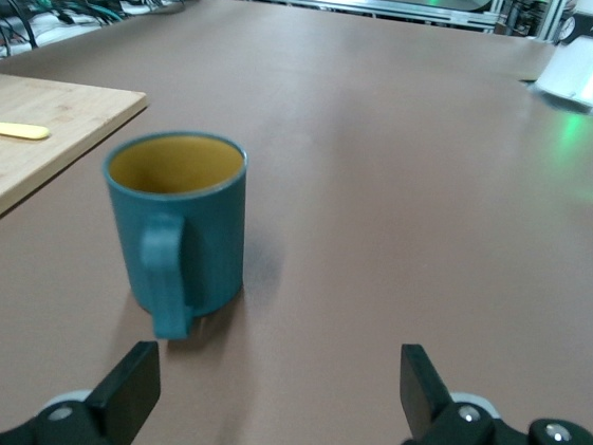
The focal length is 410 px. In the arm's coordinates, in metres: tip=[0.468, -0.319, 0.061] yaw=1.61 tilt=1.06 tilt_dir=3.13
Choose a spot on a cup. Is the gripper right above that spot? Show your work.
Cup: pixel (175, 183)
Spot straight below the gripper: (276, 435)
Gap right in the picture ≈ -0.079 m
Gap up in the picture ≈ 0.137 m
Picture right, in the arm's axes = (cos(yaw), sin(yaw)) = (cos(1.61), sin(1.61)) = (-0.039, 0.999)
Picture up, in the arm's axes = (-sin(yaw), cos(yaw)) = (-0.999, -0.039)
Move = gap right × picture right + gap up × picture up = -0.079 × (-0.039, 0.999) + 0.137 × (-0.999, -0.039) = (-0.134, -0.084) m
Goal = tip + move = (0.468, -0.319) + (-0.134, -0.084) = (0.334, -0.403) m
Length of the move = √((-0.134)² + (-0.084)²) = 0.158 m
Lined up (within 0.02 m)? 0.158 ≥ 0.02, so no
